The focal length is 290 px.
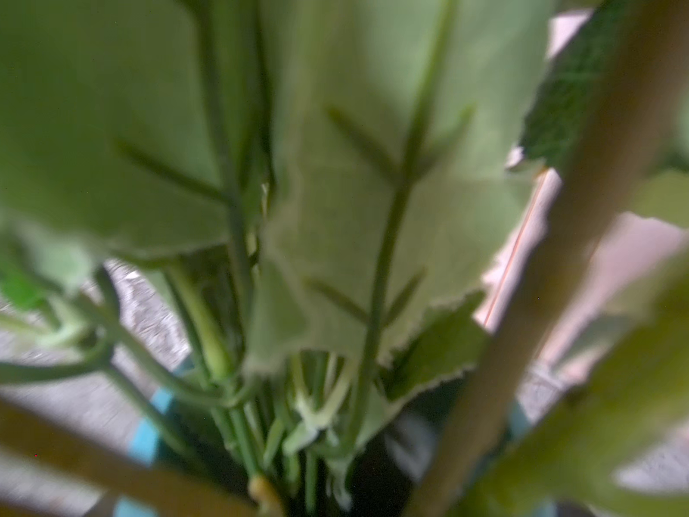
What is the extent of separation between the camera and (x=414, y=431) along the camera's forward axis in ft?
0.26

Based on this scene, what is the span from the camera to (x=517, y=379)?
2.14 inches

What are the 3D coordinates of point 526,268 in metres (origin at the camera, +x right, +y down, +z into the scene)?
(0.032, 0.002, 0.052)

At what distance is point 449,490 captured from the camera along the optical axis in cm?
5.9

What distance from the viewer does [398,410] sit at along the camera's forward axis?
0.281ft

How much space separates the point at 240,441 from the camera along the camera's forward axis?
7.5cm

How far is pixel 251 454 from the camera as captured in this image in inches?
2.78

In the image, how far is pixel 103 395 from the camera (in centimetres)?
27.5

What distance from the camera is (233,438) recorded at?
77mm

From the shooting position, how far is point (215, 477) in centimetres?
8.7
